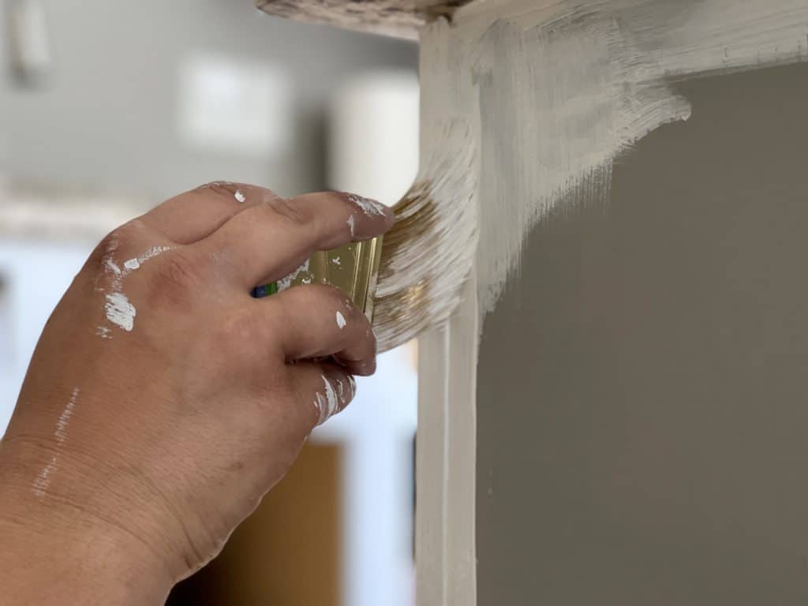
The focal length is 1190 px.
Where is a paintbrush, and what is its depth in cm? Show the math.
Pixel: (409, 250)
Endpoints: (363, 310), (473, 147)
Size in pixels = sqrt((473 - 363)^2 + (310 - 147)^2) = 197 px
Actual size: about 7.2 cm
Depth = focal length * actual size / size in pixels = 1190 * 7.2 / 197 = 43.5 cm
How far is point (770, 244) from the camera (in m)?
0.34
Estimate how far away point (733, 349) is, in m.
0.35
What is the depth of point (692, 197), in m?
0.36
